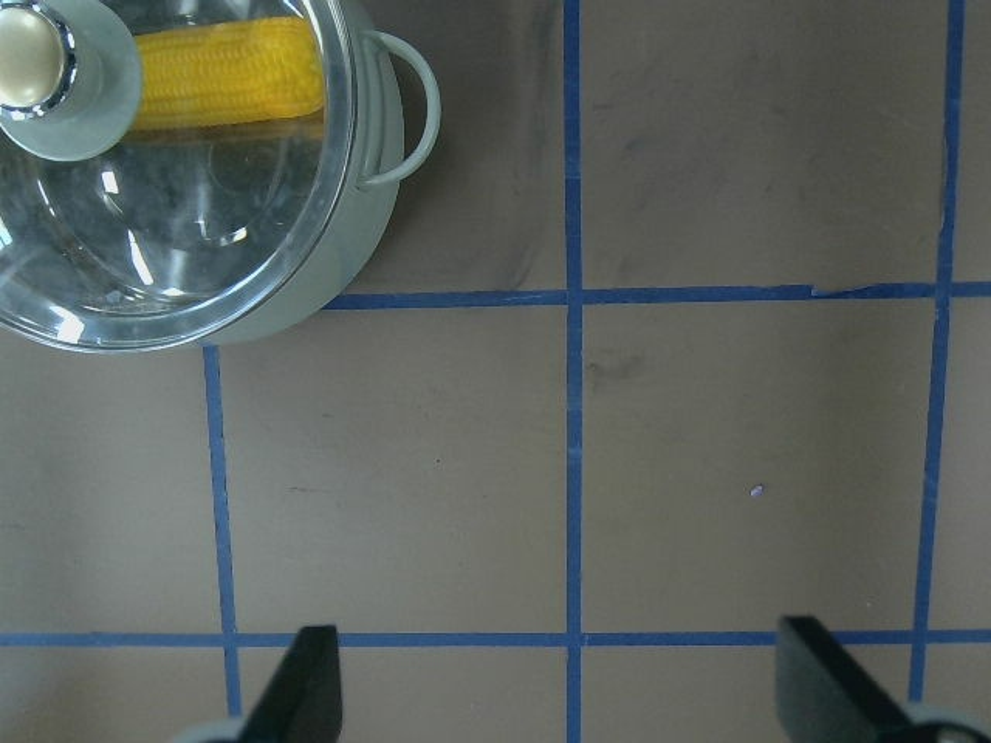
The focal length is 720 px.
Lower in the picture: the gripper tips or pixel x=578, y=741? pixel x=578, y=741
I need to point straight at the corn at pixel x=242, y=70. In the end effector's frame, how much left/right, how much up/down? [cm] left 14.3 centimeters and up 19.2 centimeters
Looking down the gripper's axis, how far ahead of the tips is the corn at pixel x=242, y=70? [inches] approximately 8.7 inches
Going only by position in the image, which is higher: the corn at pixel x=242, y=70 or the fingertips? the corn at pixel x=242, y=70
